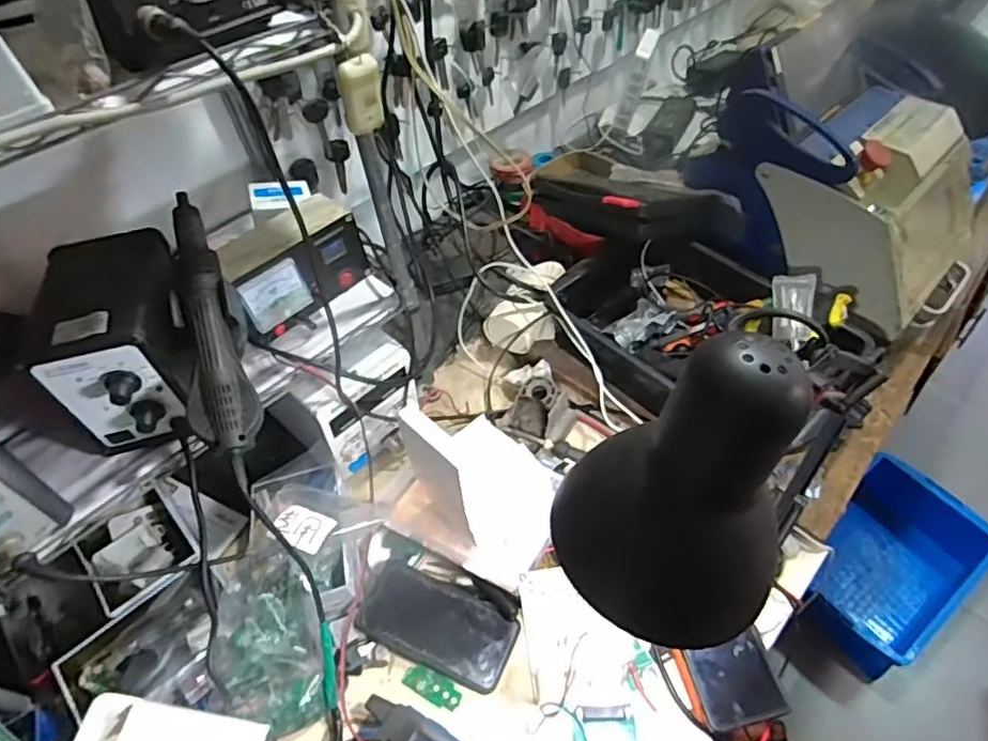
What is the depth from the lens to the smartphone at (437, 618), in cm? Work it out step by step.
Opposite edges: (365, 592), (508, 659)
Physical span across the view ≈ 16.5 cm
Span in the image = sqrt((508 - 365)^2 + (659 - 592)^2) = 158 px
Focal length ≈ 610 px
Distance = focal length * physical span / span in the image = 610 * 16.5 / 158 = 63.7 cm
